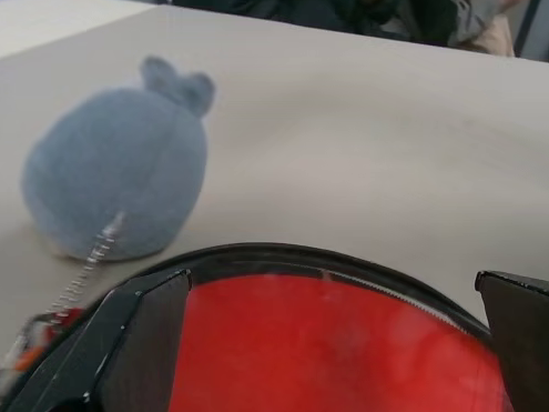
Report the longest visible dimension of the grey pouch. Report lengths in millimetres. Tell me briefly. -> Best guess, 102 millimetres.
